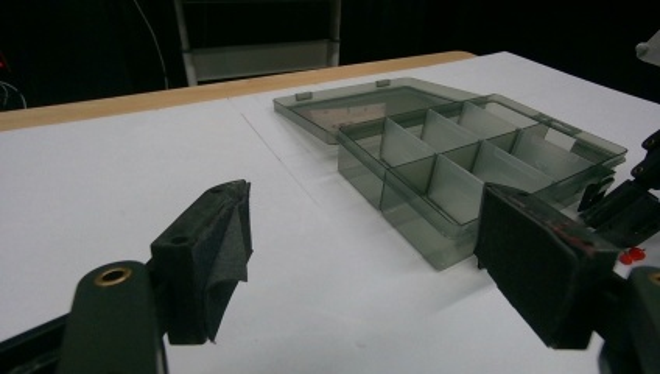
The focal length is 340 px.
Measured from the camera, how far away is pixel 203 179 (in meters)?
0.275

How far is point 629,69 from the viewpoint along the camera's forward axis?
0.806 m

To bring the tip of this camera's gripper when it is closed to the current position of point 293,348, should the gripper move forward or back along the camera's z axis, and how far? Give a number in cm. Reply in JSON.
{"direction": "forward", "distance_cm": 5.5}

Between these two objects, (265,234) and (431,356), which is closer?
(431,356)

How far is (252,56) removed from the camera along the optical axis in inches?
64.74

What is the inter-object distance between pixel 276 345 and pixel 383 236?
0.103 metres

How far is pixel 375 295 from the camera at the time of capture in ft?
0.646

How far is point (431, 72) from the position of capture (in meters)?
0.522

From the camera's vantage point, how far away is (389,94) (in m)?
0.439

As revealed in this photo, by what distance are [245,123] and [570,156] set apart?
29.4 cm

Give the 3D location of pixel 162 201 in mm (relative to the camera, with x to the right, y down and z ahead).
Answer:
(-125, 11, 251)

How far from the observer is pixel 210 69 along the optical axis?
5.257ft

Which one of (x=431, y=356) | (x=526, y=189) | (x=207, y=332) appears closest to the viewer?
(x=207, y=332)

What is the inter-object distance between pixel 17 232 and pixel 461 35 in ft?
4.720

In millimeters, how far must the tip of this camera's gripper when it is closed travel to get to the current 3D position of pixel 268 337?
100

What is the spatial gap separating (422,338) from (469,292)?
0.152ft

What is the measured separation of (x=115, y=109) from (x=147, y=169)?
175 millimetres

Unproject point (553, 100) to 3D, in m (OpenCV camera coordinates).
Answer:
(0.304, -0.119, 0.458)

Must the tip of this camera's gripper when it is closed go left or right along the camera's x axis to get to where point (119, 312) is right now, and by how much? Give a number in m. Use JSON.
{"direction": "left", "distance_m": 0.042}

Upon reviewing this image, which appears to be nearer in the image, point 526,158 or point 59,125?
point 526,158

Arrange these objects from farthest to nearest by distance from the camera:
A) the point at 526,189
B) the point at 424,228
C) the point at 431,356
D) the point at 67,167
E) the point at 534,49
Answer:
the point at 534,49 > the point at 67,167 > the point at 526,189 > the point at 424,228 > the point at 431,356

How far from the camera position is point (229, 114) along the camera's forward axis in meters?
0.371

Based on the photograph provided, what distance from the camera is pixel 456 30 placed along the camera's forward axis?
1.323m

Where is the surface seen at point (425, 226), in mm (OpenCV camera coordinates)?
(60, 25, 213)

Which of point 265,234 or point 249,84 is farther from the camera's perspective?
point 249,84

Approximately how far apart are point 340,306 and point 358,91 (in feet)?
1.046

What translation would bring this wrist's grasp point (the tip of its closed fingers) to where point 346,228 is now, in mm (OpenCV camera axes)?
(2, 21, 126)
